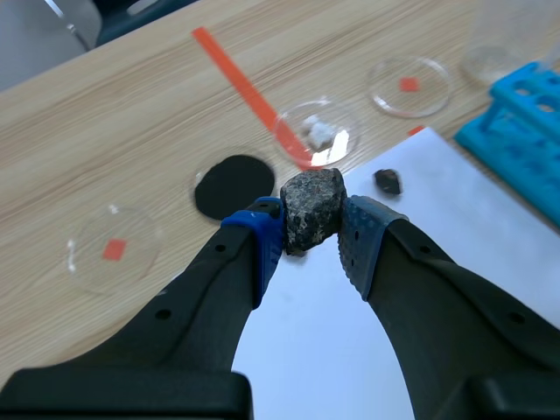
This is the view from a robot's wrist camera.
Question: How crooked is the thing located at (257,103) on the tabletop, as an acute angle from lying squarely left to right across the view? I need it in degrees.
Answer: 60 degrees

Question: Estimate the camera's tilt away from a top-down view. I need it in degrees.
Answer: 30 degrees

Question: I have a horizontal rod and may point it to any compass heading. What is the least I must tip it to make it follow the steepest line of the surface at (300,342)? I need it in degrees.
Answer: 0 degrees

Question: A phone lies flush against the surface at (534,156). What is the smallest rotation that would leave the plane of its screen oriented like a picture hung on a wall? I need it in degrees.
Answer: 87 degrees

